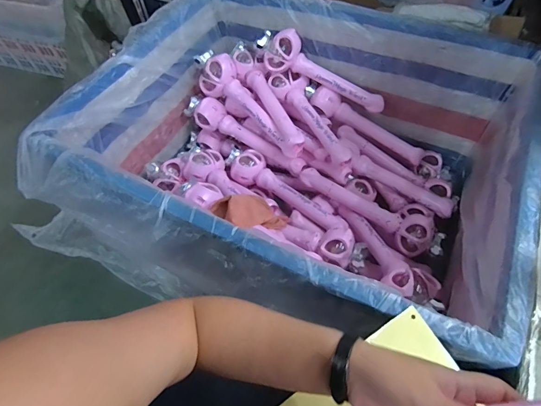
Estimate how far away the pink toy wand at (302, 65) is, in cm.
89.9
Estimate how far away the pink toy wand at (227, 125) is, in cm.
92.8
